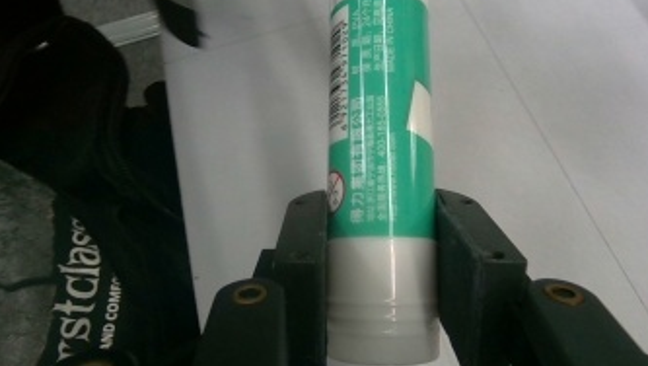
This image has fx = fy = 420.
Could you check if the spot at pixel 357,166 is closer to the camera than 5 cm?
no

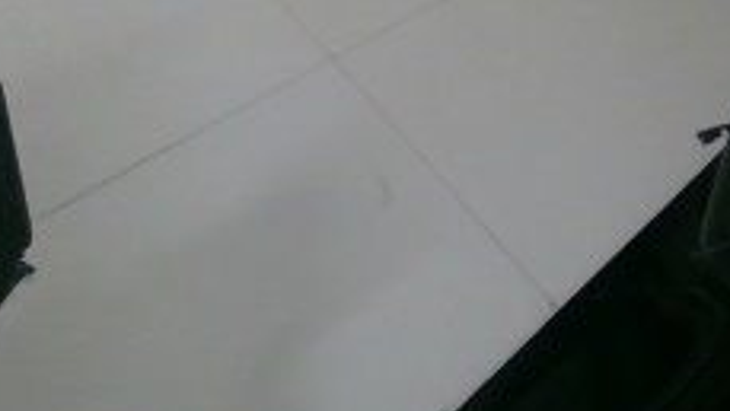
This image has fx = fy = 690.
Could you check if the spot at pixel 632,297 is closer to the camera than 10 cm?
no

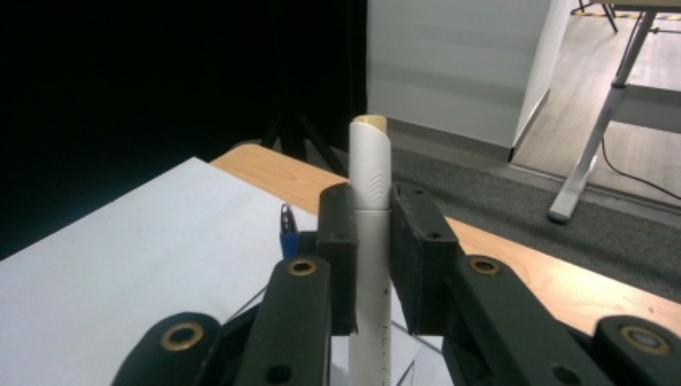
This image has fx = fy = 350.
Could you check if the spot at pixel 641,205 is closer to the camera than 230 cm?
yes

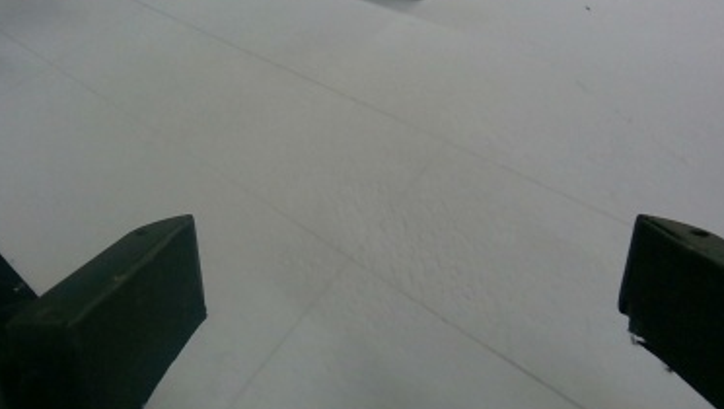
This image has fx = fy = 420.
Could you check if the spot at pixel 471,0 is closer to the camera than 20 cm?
no

